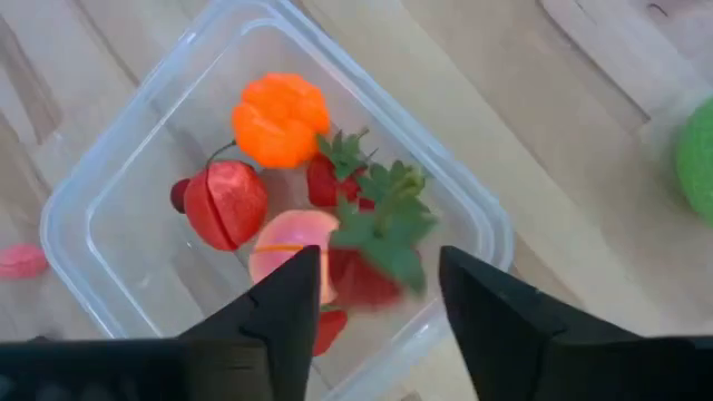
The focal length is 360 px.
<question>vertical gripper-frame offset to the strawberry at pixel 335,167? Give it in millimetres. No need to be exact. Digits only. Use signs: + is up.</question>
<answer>+5</answer>
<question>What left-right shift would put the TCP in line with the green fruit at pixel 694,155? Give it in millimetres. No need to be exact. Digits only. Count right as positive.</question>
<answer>+139</answer>
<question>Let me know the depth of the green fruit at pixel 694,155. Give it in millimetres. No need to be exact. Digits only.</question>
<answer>158</answer>
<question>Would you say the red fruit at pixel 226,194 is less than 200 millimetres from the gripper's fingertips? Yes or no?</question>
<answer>yes</answer>
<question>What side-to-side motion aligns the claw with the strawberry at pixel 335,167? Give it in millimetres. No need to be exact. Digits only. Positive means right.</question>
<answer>-21</answer>
